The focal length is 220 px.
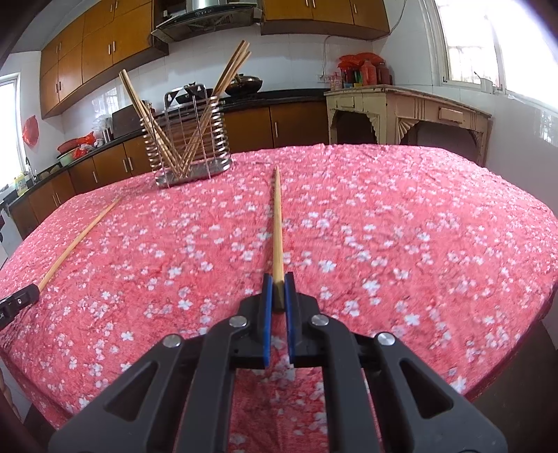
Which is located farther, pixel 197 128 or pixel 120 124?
pixel 120 124

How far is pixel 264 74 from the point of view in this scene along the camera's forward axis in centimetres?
157.1

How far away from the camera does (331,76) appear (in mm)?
1585

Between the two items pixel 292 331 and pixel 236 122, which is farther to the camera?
pixel 236 122

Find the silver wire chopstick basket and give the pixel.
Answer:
(190, 146)

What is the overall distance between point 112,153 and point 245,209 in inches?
66.91

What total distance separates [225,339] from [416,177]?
33.0 cm

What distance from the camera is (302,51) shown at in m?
1.471

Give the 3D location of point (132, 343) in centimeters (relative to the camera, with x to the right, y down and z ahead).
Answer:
(-9.1, 7.2, 9.5)

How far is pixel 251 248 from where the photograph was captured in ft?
0.549

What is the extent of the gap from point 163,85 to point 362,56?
185.7 cm

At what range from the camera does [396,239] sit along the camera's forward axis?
15.8 centimetres

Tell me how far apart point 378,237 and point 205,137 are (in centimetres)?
29.2

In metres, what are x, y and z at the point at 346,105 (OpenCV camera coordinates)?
(0.356, -0.638, 0.945)

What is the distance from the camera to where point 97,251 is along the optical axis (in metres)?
0.182

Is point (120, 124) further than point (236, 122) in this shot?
Yes

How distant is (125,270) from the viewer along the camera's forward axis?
15.2cm

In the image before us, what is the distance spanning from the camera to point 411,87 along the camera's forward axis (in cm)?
121.4
